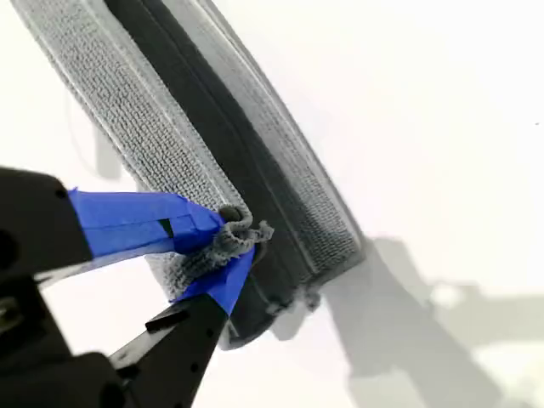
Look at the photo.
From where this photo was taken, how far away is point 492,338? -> ~0.147 m
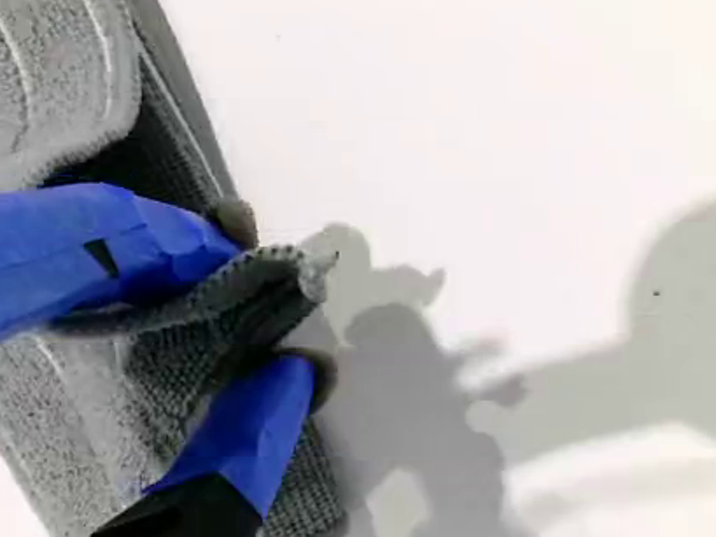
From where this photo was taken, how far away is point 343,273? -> ~0.169 m
